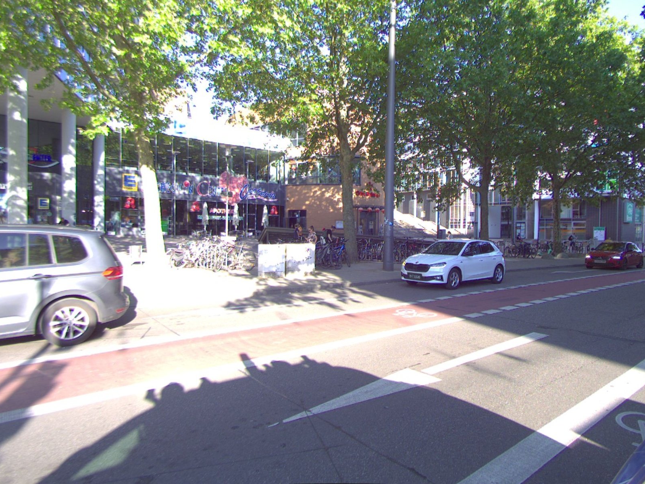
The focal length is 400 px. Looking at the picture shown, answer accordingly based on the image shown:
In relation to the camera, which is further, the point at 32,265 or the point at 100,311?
the point at 100,311

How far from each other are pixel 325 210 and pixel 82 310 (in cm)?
3993

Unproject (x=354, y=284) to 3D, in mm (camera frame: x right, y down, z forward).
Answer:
(1007, 1262, 12319)

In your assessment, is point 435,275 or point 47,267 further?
point 435,275

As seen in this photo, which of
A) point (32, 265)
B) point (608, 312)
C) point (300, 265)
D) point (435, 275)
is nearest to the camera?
point (32, 265)

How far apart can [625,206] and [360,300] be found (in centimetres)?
5752

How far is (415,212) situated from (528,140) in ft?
185

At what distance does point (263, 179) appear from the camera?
45.7 m

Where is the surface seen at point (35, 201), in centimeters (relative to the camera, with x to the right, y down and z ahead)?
(-2061, -278, 2971)

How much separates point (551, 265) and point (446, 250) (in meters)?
10.3

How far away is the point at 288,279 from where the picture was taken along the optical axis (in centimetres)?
1206

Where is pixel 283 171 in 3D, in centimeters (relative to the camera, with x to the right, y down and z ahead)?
(-461, -804, 4762)

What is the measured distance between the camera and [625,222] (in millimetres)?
51327

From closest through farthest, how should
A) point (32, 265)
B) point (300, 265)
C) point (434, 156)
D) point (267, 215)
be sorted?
point (32, 265), point (300, 265), point (434, 156), point (267, 215)

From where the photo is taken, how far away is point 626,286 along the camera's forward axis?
38.6 ft

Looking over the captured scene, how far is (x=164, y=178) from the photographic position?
39.4 metres

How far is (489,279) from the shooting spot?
45.1 feet

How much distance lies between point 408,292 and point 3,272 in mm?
8308

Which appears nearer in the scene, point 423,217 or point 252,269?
point 252,269

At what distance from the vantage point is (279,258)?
1274 cm

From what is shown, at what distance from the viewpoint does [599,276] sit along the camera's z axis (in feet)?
48.0

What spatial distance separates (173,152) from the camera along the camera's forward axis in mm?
38715

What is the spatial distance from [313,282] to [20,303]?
7243mm
